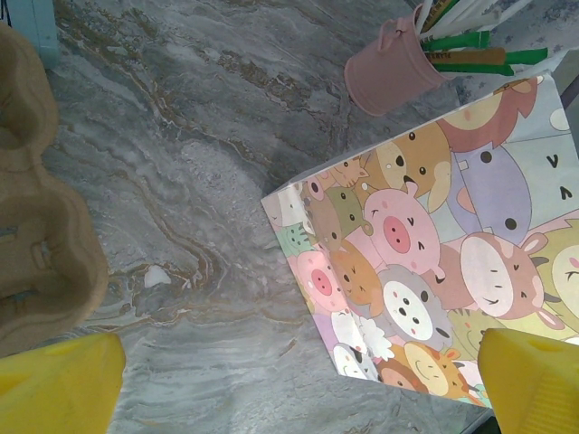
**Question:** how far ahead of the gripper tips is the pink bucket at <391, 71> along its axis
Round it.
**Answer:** 40 centimeters

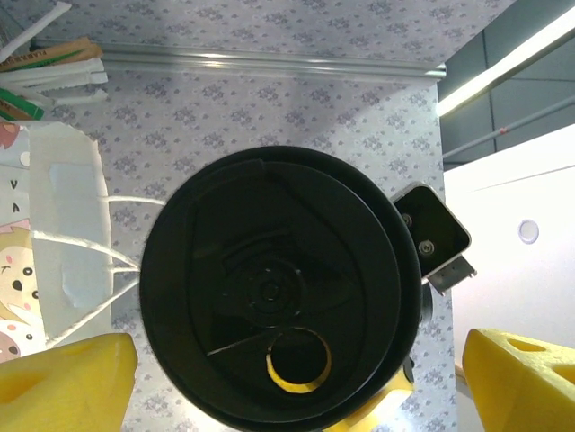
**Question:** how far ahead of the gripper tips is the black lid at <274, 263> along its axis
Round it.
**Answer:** 1 centimeter

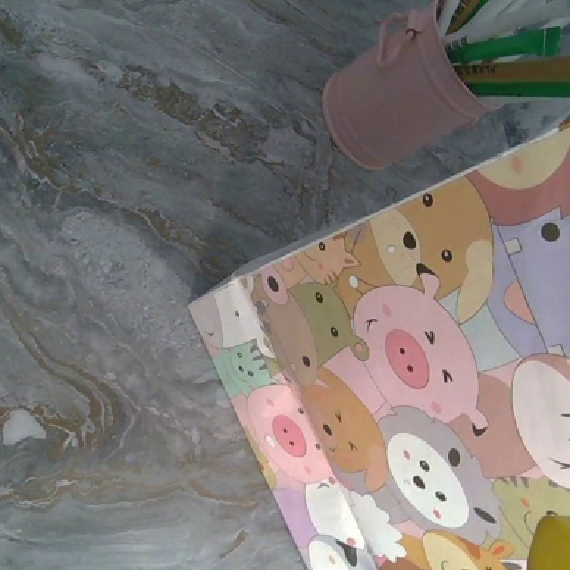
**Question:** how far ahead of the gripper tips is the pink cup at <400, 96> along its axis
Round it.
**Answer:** 40 centimeters

